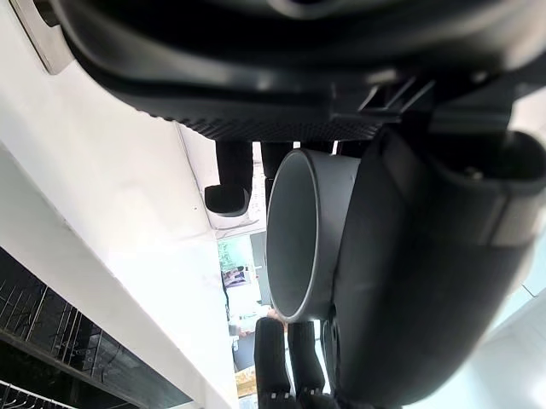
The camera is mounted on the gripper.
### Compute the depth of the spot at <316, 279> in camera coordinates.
It's roughly 9cm from the lens.

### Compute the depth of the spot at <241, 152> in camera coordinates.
It's roughly 13cm from the lens.

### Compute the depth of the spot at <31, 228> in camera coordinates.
It's roughly 14cm from the lens.

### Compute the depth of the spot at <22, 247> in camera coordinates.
It's roughly 14cm from the lens.

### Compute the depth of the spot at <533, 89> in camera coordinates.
It's roughly 4cm from the lens.

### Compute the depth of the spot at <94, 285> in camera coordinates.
It's roughly 18cm from the lens.

